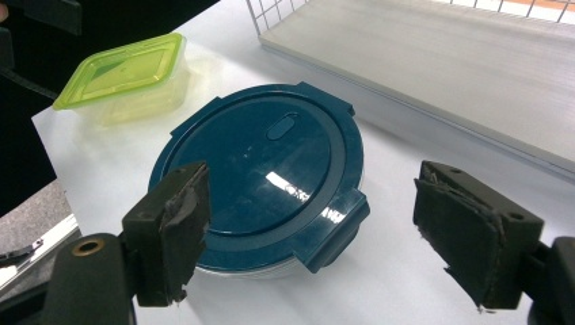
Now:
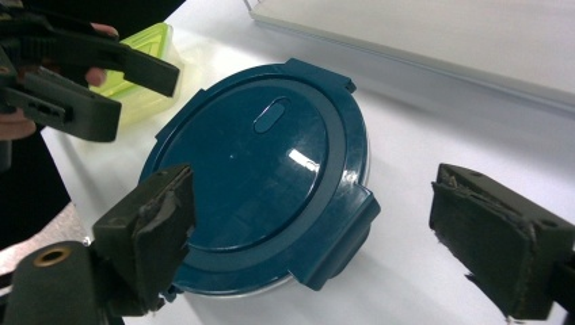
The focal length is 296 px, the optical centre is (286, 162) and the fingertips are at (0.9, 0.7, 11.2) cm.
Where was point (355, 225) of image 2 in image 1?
[350, 221]
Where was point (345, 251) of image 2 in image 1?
[339, 241]
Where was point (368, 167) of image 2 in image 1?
[362, 176]
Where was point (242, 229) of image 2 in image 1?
[251, 217]
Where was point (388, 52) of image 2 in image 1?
[379, 88]
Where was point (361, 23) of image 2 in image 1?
[358, 61]
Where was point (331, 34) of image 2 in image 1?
[331, 66]
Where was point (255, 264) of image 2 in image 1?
[262, 247]
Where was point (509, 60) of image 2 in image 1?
[473, 108]
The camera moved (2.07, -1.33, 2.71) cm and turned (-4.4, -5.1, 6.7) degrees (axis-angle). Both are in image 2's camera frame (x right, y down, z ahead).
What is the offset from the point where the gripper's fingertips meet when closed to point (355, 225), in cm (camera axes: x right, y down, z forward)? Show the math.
In image 1: (350, 221)
Lens distortion: small
With the camera's turn undone = (350, 221) rotated by (4.4, 5.1, -6.7) degrees = (383, 189)
Shift in y = 189 − 225 = -36 px
Pixels from centre = 189 − 162 = 27 px
Depth = (focal length × move down − pixels from centre × move ahead) ÷ shift = (296 × (-1.33) − 27 × 2.71) ÷ (-36) = (-393.68 − 73.17) ÷ (-36) = -466.85 ÷ (-36) = 13.0 cm
Right of the camera = (x − centre x) × depth ÷ focal length = (355 − 286) × 13.0 ÷ 296 = 3.0 cm
Down from the camera = (y − centre y) × depth ÷ focal length = (225 − 162) × 13.0 ÷ 296 = 2.8 cm
From the fingertips = (right, down, depth) − fingertips = (3.0, 2.8, 13.0) − (0.9, 0.7, 11.2) = (2.1, 2.1, 1.8) cm
Between the fingers? no
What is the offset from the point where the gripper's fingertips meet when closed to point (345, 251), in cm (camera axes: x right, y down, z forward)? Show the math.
In image 1: (339, 241)
Lens distortion: small
With the camera's turn undone = (339, 241) rotated by (4.4, 5.1, -6.7) degrees = (373, 210)
Shift in y = 210 − 251 = -41 px
Pixels from centre = 210 − 162 = 48 px
Depth = (focal length × move down − pixels from centre × move ahead) ÷ shift = (296 × (-1.33) − 48 × 2.71) ÷ (-41) = (-393.68 − 130.08) ÷ (-41) = -523.76 ÷ (-41) = 12.8 cm
Right of the camera = (x − centre x) × depth ÷ focal length = (345 − 286) × 12.8 ÷ 296 = 2.6 cm
Down from the camera = (y − centre y) × depth ÷ focal length = (251 − 162) × 12.8 ÷ 296 = 3.8 cm
From the fingertips = (right, down, depth) − fingertips = (2.6, 3.8, 12.8) − (0.9, 0.7, 11.2) = (1.7, 3.1, 1.6) cm
Between the fingers? no
